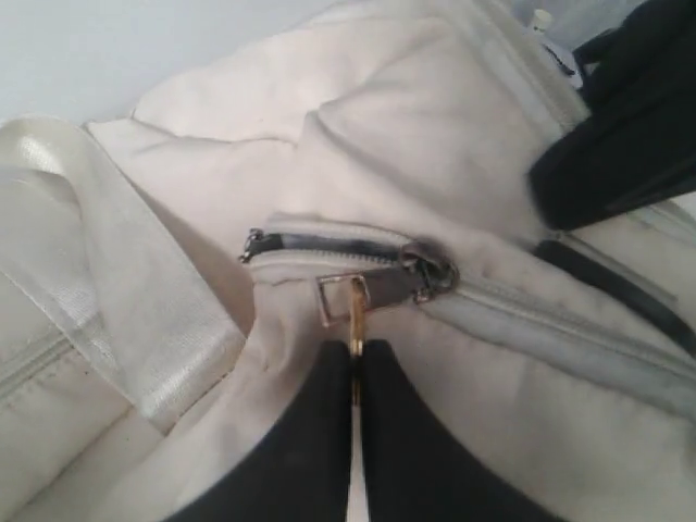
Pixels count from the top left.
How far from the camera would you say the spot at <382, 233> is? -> approximately 127 millimeters
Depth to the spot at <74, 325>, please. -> approximately 185 millimeters
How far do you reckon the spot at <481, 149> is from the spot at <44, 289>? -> approximately 153 millimeters
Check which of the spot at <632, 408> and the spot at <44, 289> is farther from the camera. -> the spot at <44, 289>
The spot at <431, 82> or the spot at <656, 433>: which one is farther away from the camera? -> the spot at <431, 82>
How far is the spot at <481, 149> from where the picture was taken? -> approximately 156 millimeters
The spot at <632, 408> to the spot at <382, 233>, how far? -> approximately 70 millimeters
